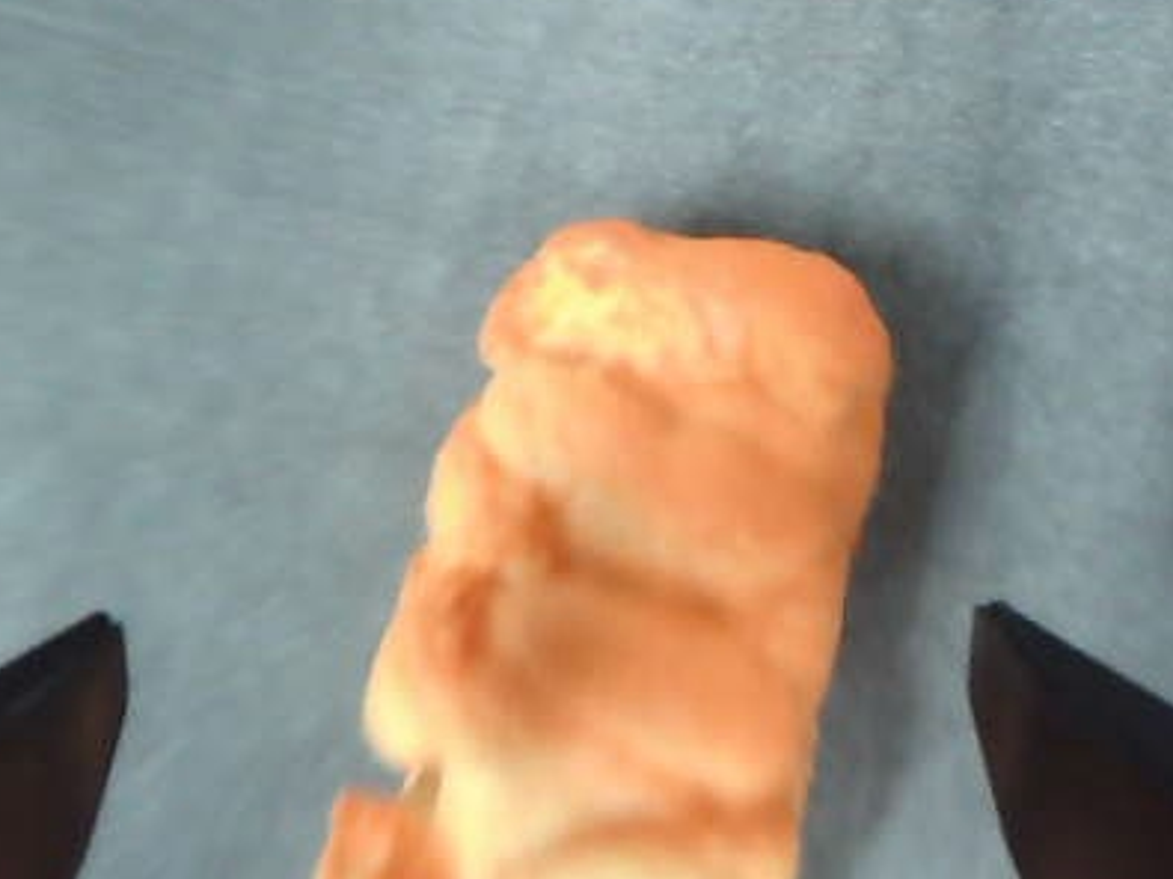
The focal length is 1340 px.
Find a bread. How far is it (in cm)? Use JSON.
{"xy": [598, 678], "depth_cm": 15.9}
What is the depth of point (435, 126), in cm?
22.8
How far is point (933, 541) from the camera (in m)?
0.19
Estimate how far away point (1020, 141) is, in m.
0.20
